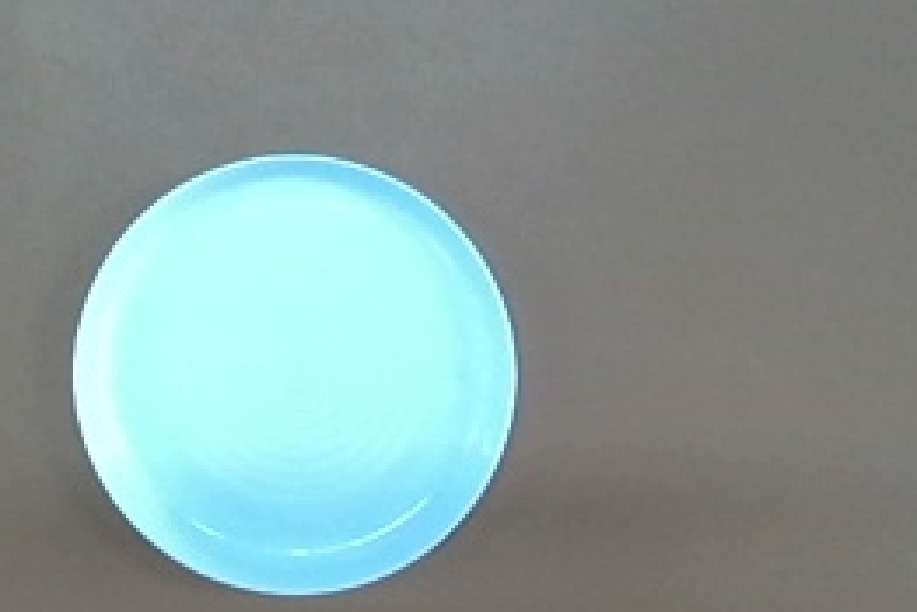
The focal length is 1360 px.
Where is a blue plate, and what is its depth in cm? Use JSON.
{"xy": [295, 375], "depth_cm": 58.0}
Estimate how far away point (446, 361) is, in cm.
57.8
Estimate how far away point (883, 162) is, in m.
0.568
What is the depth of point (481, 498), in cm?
59.5
